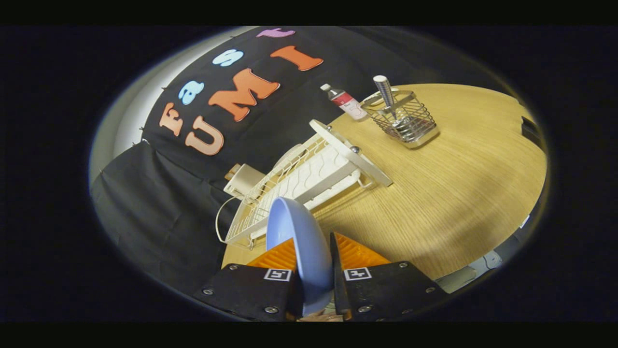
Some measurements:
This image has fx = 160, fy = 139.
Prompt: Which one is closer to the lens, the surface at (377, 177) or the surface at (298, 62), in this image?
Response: surface at (377, 177)

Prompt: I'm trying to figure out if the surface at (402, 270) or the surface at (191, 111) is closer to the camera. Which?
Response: surface at (402, 270)

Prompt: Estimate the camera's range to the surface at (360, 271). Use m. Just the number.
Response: 0.071

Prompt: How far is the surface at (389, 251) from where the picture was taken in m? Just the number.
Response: 0.136

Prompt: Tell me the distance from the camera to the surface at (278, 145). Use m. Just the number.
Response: 0.851

